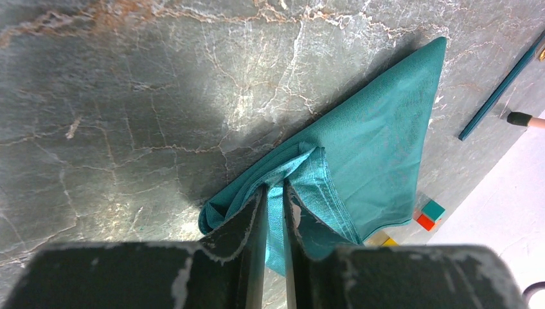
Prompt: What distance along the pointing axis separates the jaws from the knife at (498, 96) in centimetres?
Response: Around 16.6 centimeters

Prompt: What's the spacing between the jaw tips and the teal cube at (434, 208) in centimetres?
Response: Around 40.0 centimeters

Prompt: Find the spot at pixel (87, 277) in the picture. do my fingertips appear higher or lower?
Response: Higher

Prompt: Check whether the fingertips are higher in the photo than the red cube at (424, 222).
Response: Yes

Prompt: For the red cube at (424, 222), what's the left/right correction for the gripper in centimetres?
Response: Right by 25.7 centimeters

